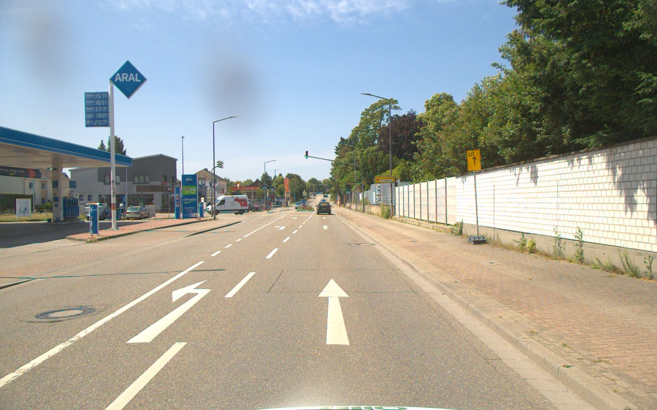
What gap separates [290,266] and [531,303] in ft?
21.1

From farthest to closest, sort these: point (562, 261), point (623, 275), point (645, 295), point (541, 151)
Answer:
1. point (541, 151)
2. point (562, 261)
3. point (623, 275)
4. point (645, 295)

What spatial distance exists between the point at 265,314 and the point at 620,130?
25.9ft

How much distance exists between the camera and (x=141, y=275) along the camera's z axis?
1195cm

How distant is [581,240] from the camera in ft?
38.1

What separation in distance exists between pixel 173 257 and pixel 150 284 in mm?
5874

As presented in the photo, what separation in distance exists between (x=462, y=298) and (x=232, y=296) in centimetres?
361

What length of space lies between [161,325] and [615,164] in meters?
8.42

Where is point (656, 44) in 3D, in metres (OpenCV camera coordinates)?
(4.73, -2.20, 8.11)

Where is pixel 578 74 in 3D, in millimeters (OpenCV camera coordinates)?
(4102, -2033, 9280)

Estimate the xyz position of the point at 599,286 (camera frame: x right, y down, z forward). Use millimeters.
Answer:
(4177, 1279, 8682)

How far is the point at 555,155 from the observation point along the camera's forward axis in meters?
12.7

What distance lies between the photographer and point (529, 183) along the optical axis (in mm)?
14553

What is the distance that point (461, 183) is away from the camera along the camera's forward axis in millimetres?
21566

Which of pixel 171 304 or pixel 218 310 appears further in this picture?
pixel 171 304

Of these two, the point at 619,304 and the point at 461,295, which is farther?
the point at 461,295

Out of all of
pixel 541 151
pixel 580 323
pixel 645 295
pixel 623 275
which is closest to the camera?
pixel 580 323

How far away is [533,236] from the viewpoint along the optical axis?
1434 cm

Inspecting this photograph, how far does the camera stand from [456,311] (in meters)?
7.76

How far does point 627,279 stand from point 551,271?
1505mm

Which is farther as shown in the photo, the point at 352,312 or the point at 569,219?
the point at 569,219

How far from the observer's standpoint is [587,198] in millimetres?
11367

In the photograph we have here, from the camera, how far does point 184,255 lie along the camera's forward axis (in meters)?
16.9
